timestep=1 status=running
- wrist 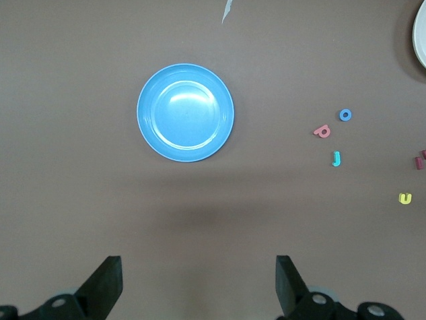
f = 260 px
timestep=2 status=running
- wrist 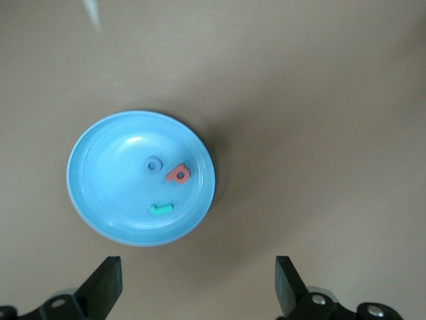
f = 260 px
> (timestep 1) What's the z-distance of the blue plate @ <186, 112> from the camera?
55.2cm
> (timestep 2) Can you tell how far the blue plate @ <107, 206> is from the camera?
38.0cm
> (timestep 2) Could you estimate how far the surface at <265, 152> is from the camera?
38.5cm
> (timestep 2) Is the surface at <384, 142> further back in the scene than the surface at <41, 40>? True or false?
true
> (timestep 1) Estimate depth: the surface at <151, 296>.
62.2cm
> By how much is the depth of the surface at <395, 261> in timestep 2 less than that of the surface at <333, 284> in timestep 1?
14.7cm
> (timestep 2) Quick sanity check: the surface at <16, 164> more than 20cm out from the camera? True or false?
true
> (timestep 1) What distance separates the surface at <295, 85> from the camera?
54.5cm
